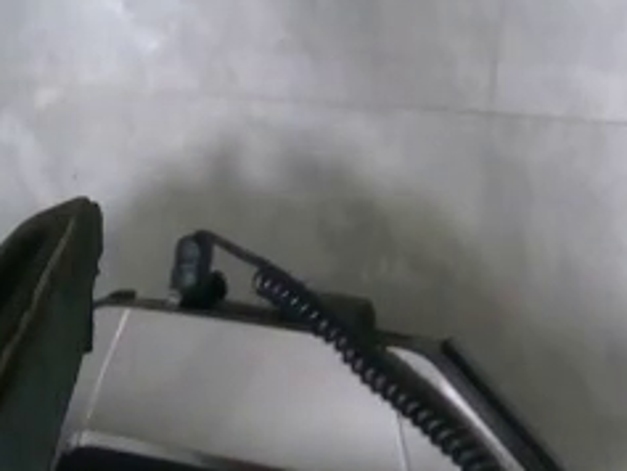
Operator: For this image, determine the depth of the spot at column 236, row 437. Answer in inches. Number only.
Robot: 22.2
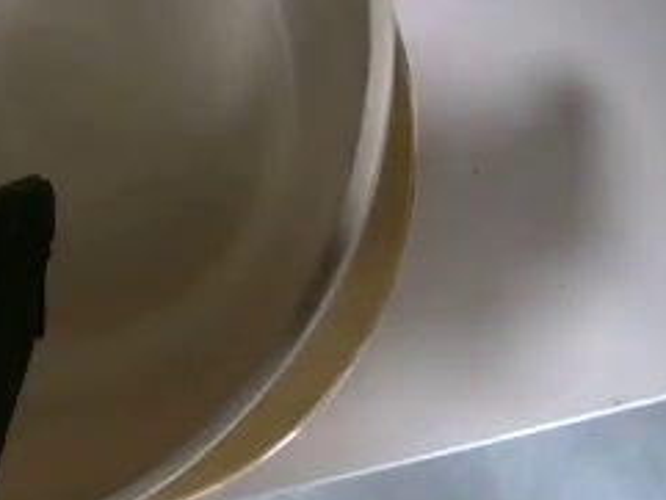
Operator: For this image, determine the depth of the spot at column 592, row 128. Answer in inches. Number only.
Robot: 7.1
